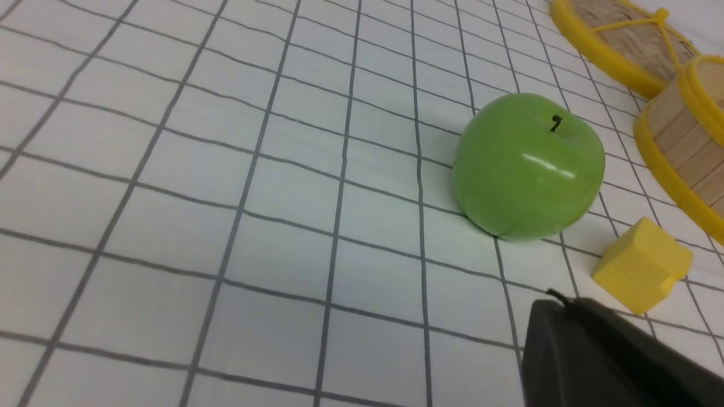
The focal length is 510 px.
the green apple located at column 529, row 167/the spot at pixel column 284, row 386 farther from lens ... The green apple located at column 529, row 167.
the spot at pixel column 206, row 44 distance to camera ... 31.1 cm.
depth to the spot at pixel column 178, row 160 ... 24.6 cm.
